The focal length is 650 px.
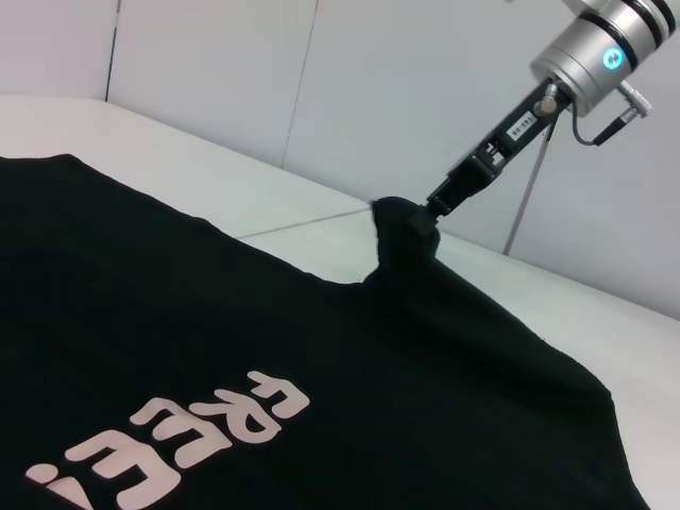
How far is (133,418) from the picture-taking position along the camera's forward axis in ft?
1.100

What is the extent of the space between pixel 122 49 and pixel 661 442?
3.081 feet

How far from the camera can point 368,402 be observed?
407 mm

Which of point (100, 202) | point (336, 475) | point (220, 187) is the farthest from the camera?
point (220, 187)

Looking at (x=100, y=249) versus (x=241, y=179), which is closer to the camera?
(x=100, y=249)

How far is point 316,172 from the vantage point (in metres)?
0.935

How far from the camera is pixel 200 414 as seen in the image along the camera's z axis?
35.1 cm

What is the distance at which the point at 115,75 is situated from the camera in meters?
1.063

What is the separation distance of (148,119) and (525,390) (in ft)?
2.569

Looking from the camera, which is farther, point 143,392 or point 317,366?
point 317,366

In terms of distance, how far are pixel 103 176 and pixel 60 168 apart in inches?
1.71

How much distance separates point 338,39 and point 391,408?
2.002ft

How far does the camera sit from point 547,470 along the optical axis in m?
0.383

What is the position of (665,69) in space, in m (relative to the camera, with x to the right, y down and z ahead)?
(0.362, -0.206, 0.712)

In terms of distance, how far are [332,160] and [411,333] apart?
18.08 inches

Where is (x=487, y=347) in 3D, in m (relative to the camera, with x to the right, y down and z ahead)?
(0.114, 0.066, 0.480)

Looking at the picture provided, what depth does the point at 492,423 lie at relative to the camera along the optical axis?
1.373 feet

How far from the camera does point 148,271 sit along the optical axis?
0.509m

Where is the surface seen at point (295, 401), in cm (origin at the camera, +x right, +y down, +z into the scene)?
(-2.2, 8.6, 38.9)

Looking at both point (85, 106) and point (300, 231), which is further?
point (85, 106)

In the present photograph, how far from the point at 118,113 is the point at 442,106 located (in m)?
0.520

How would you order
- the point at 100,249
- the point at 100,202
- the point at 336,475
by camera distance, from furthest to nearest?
the point at 100,202 → the point at 100,249 → the point at 336,475

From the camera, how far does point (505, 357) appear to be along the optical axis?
0.474 m
